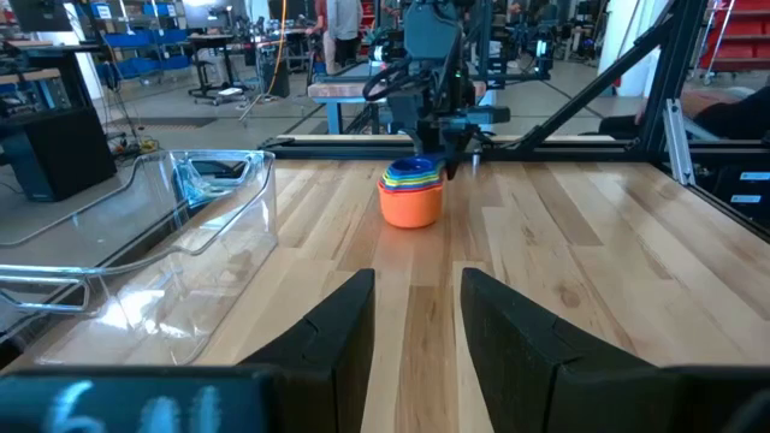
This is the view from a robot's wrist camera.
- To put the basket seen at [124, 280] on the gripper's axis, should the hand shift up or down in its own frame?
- down
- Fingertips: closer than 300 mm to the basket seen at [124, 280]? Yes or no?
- yes
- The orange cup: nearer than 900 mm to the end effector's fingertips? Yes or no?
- yes
